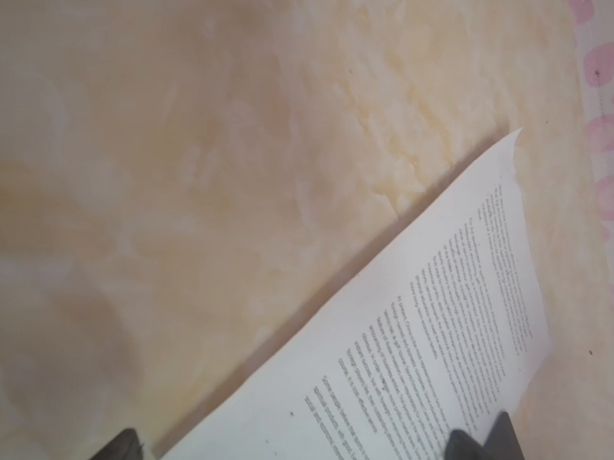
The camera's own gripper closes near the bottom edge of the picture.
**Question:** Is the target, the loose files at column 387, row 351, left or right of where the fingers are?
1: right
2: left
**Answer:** 1

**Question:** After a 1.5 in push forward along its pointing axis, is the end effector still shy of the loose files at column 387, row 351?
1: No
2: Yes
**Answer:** 2

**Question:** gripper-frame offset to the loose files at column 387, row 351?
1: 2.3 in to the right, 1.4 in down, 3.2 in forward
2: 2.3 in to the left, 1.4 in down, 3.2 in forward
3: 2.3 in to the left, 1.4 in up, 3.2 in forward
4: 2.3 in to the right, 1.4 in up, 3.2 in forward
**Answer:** 1

